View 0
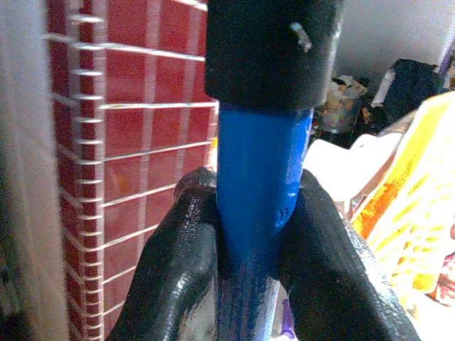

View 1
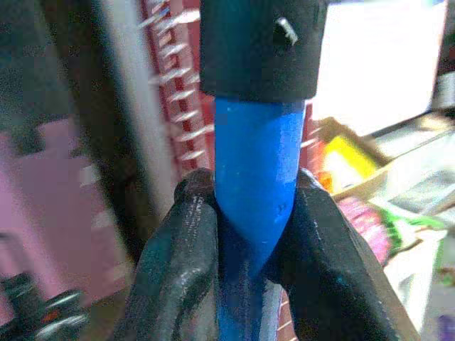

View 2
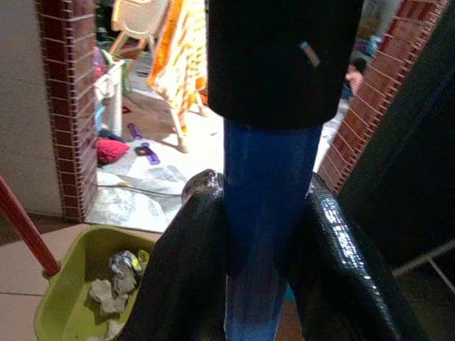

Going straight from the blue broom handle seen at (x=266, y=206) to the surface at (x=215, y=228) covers 1.3 centimeters.
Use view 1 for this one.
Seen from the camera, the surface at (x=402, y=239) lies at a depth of 73.6 centimeters.
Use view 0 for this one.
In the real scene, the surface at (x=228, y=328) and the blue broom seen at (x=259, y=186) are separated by 5.9 centimeters, point to point.
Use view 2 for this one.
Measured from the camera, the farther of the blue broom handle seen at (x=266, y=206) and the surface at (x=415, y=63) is the surface at (x=415, y=63).
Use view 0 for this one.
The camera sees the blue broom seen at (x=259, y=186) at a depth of 6.1 centimeters.
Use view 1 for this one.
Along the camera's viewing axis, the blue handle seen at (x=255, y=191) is 6.0 centimeters out.
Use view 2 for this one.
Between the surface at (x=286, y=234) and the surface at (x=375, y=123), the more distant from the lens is the surface at (x=375, y=123).
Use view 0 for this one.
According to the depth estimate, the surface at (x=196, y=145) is 36.1 centimeters from the camera.
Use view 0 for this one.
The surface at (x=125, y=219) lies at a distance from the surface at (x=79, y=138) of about 10.9 centimeters.
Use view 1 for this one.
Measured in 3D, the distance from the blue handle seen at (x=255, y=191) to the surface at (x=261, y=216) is 0.6 centimeters.
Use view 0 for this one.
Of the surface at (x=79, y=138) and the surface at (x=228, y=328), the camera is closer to the surface at (x=228, y=328).
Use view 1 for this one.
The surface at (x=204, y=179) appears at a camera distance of 7.7 centimeters.
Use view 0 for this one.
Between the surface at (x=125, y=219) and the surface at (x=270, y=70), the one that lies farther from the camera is the surface at (x=125, y=219).
